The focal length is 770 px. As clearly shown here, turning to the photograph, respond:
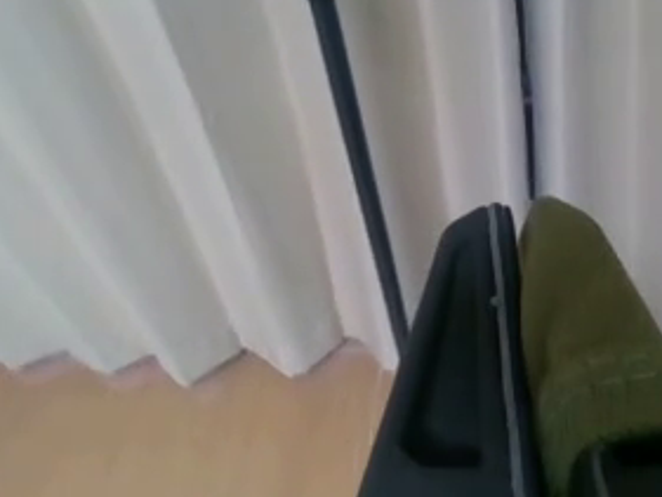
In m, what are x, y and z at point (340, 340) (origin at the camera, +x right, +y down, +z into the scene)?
(0.023, 0.159, 1.354)

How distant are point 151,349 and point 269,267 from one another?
0.299m

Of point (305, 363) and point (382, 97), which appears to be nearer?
point (382, 97)

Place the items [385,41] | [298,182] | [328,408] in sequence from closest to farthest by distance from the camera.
1. [385,41]
2. [298,182]
3. [328,408]

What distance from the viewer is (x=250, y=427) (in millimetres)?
1328

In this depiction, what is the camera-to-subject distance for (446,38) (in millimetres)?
896

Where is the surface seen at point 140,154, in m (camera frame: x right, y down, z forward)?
(-0.252, -0.129, 1.113)

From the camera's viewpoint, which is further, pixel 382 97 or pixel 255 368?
pixel 255 368

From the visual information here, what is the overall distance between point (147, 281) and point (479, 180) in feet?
1.815

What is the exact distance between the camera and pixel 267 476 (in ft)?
4.116

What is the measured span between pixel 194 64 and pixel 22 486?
0.837 m

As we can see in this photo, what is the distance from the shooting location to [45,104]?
102.9 centimetres

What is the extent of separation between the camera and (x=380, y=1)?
886mm

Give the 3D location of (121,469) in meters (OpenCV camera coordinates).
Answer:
(-0.339, 0.368, 1.344)

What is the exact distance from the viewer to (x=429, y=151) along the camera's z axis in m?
1.048

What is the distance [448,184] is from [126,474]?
0.729 meters

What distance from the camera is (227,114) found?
99.5 cm

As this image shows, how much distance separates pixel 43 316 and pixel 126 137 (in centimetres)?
46.8

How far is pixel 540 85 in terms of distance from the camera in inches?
34.61

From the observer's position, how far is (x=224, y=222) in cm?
114.0

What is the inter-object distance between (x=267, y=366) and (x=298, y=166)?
46.0 cm

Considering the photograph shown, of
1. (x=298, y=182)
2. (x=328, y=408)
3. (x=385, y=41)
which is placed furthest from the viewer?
(x=328, y=408)
